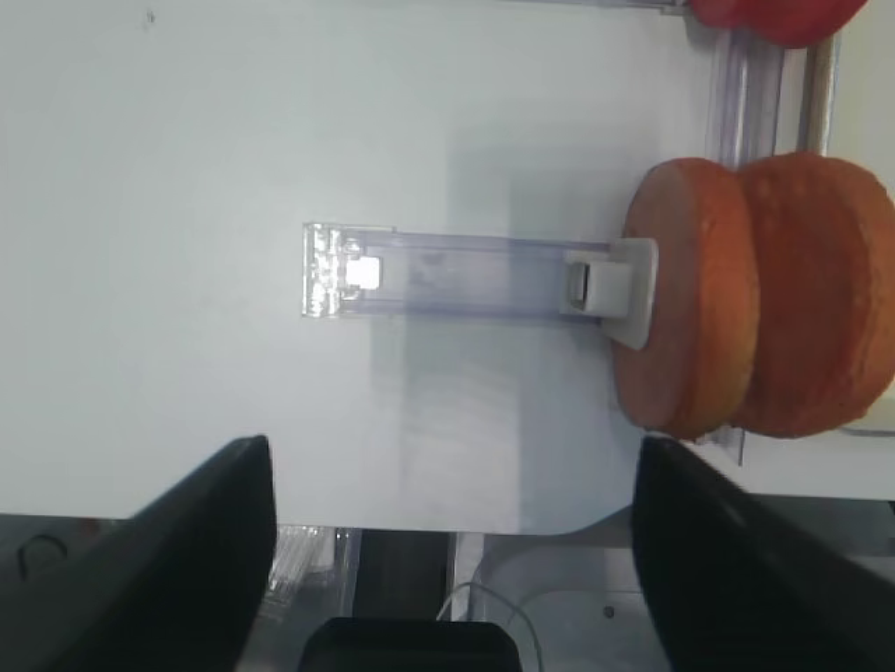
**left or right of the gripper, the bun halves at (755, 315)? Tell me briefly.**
right

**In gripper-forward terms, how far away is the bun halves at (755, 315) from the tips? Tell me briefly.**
Something like 7.5 centimeters.

